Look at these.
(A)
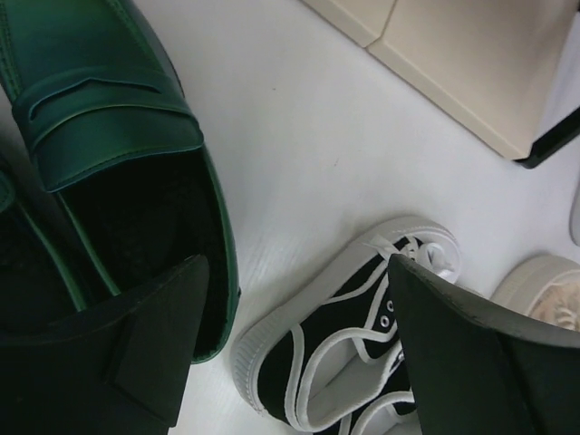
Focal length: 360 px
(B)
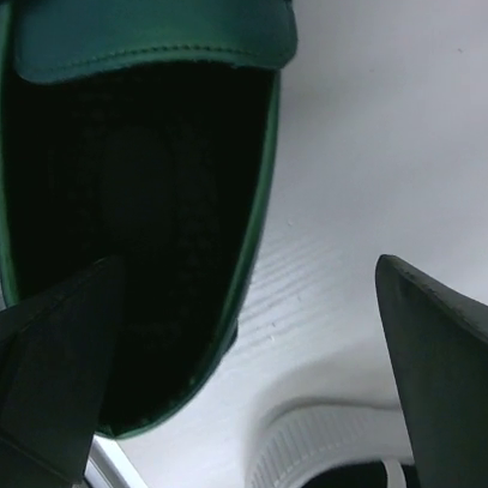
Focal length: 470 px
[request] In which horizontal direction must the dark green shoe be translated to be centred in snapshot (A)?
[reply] Right.
